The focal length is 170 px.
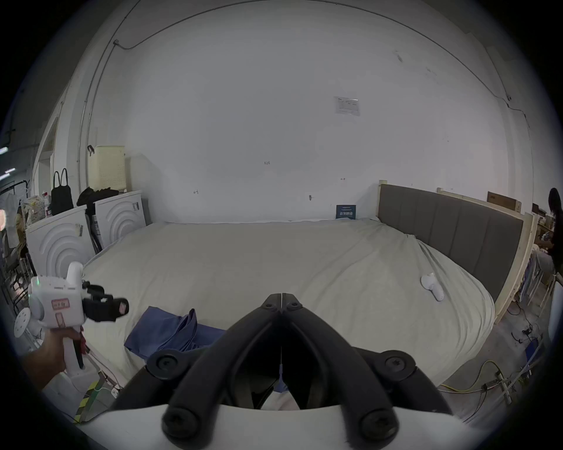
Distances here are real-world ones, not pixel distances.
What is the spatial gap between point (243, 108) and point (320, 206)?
1042 millimetres

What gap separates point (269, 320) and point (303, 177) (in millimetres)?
1291

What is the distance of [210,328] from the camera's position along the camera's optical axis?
0.348 metres

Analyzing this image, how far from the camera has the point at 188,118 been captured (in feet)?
3.722

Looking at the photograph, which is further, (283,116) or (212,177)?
(212,177)

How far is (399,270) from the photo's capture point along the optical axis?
54.5 cm

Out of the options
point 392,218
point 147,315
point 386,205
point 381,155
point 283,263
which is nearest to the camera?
point 147,315

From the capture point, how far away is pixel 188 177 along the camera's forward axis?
1.292m

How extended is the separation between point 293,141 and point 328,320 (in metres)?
1.228

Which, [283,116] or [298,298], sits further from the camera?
[283,116]

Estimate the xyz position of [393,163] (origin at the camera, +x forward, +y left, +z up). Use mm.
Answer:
(1214, -1003, 554)

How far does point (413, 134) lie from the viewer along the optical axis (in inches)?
43.79

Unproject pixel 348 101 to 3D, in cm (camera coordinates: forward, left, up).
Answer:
(108.2, -56.7, 104.5)

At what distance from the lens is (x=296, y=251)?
766mm

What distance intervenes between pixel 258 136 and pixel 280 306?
1.345 metres

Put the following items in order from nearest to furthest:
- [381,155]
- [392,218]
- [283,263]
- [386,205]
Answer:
[283,263] < [392,218] < [386,205] < [381,155]

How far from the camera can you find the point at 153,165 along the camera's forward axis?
1257 mm

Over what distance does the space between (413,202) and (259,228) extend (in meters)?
0.992

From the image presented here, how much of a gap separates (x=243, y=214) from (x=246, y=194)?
0.170 m

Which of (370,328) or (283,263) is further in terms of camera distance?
(283,263)

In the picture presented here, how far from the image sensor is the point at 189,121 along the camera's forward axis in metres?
1.144

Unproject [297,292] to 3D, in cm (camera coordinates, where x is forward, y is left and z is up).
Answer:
(50.2, -4.9, -21.4)

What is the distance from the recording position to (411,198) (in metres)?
0.802
